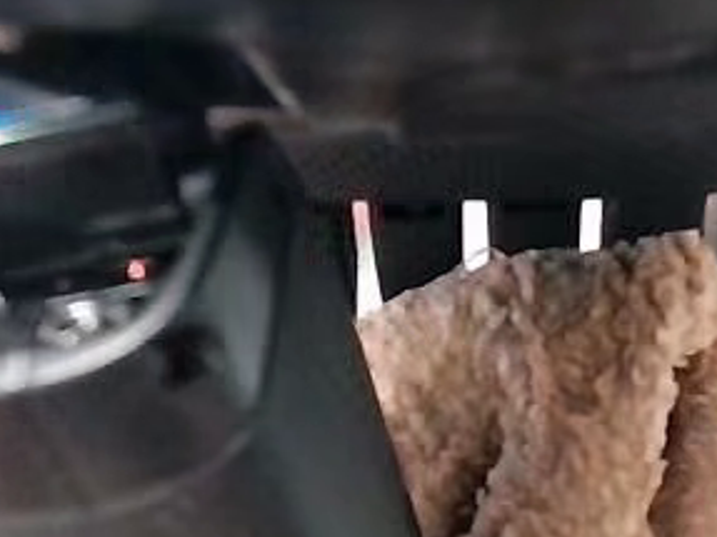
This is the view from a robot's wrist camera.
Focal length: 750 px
distance camera the surface at x=618, y=96
Give it in mm. No need to be exact. Format: JSON -> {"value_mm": 59}
Tell me the distance from the camera to the surface at x=13, y=488. Give it in mm. No need to be exact. Format: JSON -> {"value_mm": 60}
What's the depth of the surface at x=273, y=68 in this frame? Give it in mm. No need to be exact. Format: JSON -> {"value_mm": 61}
Judge whether the surface at x=206, y=378 lies more than 100 mm away from the camera. Format: JSON -> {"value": false}
I'd like to know the distance between the surface at x=618, y=96 and the surface at x=206, y=378. Give it in mm. No need to be exact. Format: JSON -> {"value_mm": 38}
Which lies at the greater depth: the surface at x=610, y=178 or the surface at x=553, y=73? Format: JSON -> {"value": "surface at x=610, y=178"}
how far is it the surface at x=273, y=68 to the surface at x=553, y=73
Give it in mm. No need to be exact. Format: JSON -> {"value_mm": 21}
